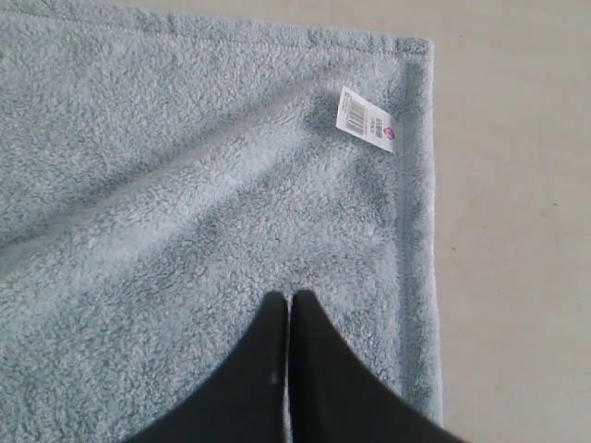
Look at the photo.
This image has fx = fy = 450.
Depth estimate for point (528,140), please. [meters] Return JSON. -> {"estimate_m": 0.300}
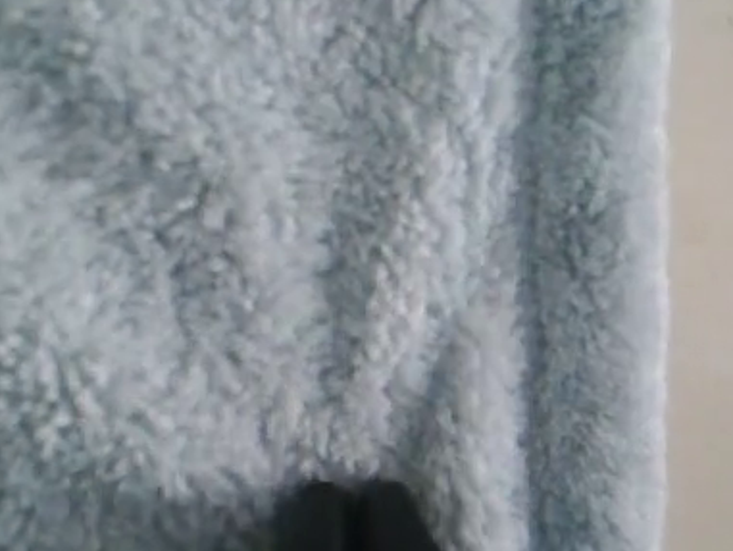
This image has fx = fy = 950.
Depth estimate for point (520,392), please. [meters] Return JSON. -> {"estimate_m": 0.115}
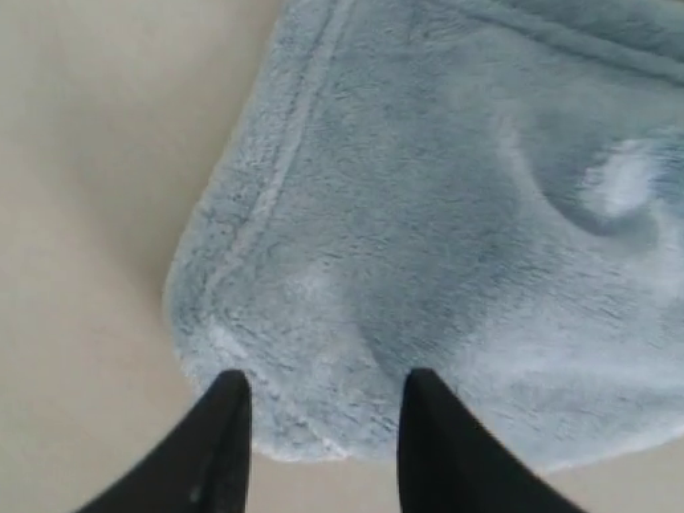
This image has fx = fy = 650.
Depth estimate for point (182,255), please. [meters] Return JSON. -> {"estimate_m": 0.198}
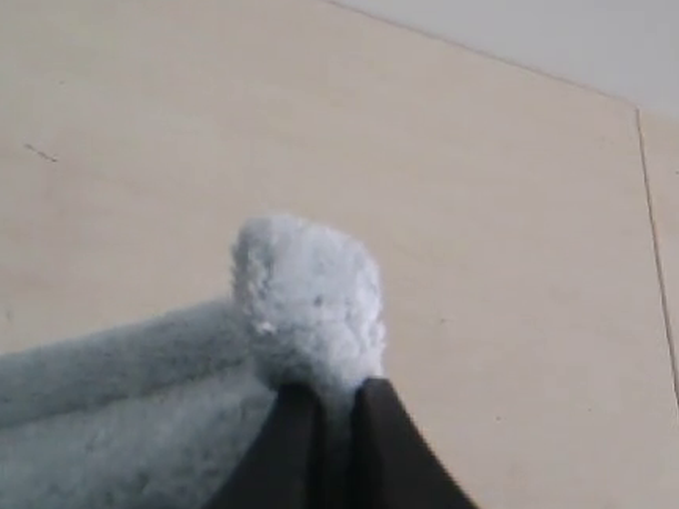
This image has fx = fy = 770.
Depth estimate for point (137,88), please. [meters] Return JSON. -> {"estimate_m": 0.546}
